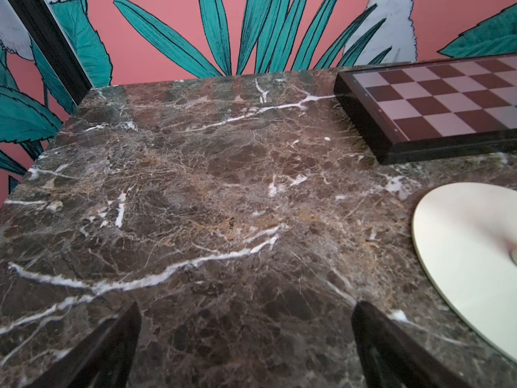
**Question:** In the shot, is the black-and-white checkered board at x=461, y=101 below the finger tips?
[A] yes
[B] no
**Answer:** [B]

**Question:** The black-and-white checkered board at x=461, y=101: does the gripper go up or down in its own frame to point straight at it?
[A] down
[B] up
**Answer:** [B]

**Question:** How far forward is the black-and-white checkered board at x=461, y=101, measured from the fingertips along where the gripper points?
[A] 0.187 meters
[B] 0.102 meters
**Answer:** [A]

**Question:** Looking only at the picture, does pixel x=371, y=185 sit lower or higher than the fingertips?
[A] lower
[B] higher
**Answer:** [B]

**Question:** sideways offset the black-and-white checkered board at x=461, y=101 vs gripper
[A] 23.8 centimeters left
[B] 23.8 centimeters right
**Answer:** [B]

